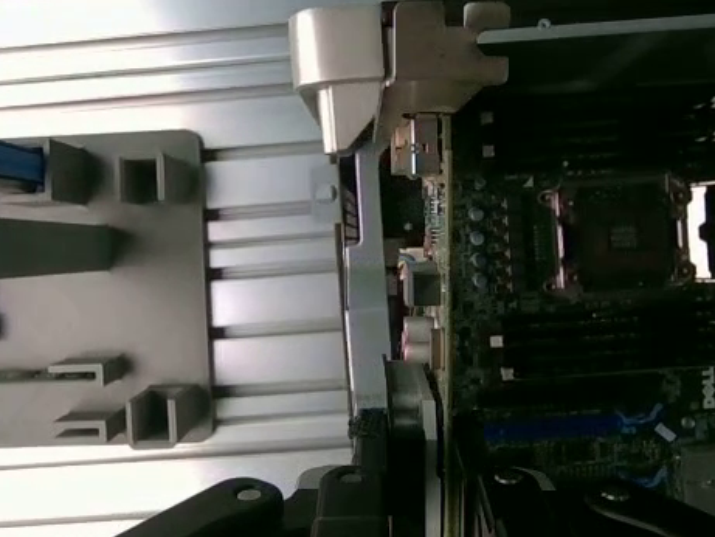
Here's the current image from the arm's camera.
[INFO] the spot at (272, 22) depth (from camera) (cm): 40.1
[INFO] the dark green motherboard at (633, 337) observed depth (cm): 37.7
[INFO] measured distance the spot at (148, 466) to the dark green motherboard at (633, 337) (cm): 33.1
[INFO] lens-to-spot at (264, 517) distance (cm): 9.8
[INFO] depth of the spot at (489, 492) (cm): 10.3
